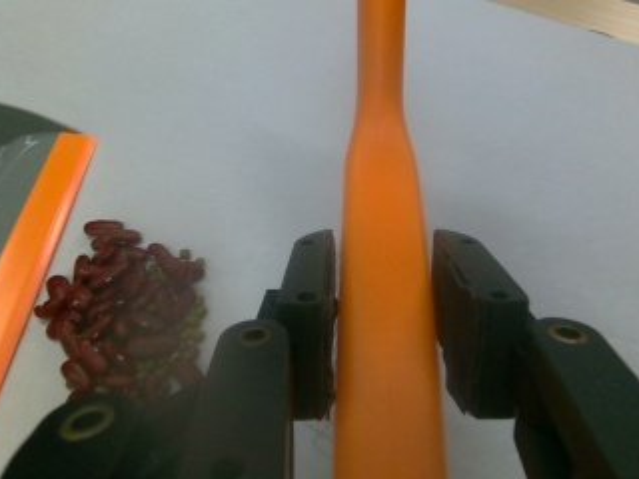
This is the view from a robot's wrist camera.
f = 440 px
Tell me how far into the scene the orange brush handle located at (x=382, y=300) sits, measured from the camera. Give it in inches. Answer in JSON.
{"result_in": 3.5}
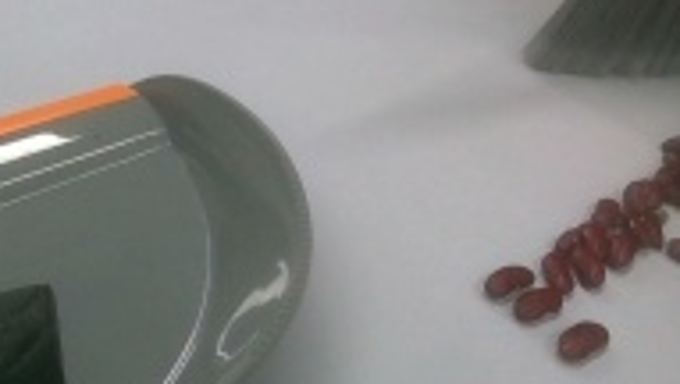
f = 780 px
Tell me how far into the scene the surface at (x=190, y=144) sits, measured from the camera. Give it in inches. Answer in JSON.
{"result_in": 9.3}
